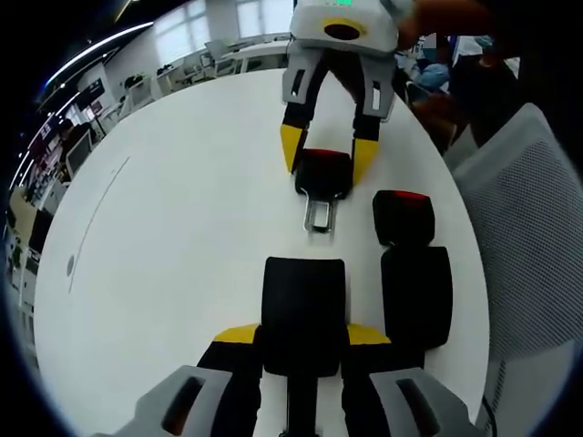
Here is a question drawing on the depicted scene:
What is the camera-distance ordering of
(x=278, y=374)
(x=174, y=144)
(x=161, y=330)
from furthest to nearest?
(x=174, y=144)
(x=161, y=330)
(x=278, y=374)

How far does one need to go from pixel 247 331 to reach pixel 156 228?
0.16 metres

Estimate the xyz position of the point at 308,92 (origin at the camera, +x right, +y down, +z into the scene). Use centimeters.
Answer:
(0.8, -12.9, 14.7)

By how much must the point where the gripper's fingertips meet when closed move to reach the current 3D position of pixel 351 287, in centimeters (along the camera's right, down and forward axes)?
(3.6, -1.5, 2.4)

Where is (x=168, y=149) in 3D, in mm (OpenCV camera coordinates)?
(-205, -128, 233)

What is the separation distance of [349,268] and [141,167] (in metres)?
0.33

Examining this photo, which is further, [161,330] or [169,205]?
[169,205]

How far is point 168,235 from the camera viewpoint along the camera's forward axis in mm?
163

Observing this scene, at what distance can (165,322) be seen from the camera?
0.404 ft

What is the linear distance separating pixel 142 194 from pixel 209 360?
0.783ft

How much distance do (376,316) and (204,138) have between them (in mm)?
302

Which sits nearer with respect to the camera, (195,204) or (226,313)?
(226,313)

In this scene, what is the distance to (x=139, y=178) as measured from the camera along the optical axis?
0.681ft

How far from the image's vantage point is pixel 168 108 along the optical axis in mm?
333

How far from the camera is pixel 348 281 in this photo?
14.2cm

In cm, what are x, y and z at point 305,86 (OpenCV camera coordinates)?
(0.6, -13.5, 14.2)

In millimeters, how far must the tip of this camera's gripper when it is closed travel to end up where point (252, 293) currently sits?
47

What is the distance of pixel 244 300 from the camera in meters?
0.14

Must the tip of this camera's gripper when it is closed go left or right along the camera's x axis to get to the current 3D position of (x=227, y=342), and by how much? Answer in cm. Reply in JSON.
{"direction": "left", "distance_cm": 3.9}

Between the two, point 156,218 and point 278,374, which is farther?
point 156,218

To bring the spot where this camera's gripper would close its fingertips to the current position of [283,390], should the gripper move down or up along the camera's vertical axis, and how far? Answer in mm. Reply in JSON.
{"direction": "down", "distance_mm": 55}

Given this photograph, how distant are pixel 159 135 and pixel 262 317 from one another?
1.229 ft

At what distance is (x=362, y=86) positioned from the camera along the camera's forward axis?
5.33 inches

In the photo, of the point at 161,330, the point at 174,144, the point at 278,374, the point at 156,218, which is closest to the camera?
the point at 278,374

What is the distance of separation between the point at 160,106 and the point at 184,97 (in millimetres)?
92

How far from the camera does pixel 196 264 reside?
0.15 meters

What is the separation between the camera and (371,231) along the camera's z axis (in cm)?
16.2
